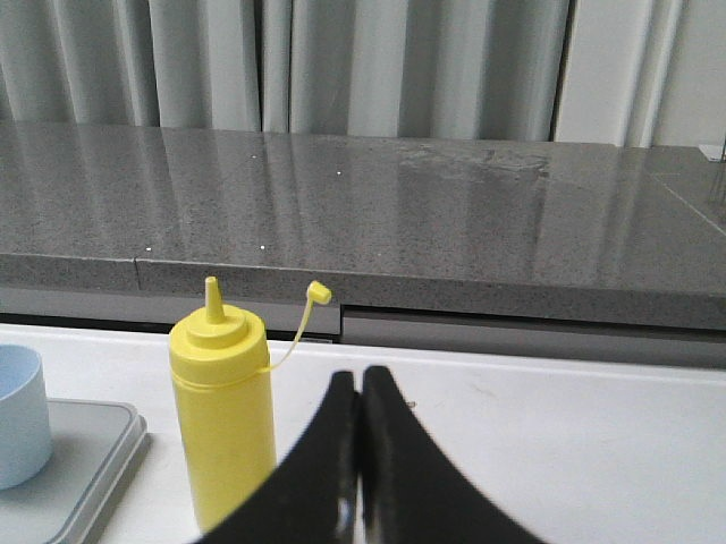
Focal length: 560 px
Prompt: Is the cup located right of the jaws in this frame?
a) Yes
b) No
Response: b) No

Prompt: If you had to move the scale located at column 64, row 504 by hand to line it up with the gripper, which sideways direction in the image would you move it?
a) right
b) left
Response: a) right

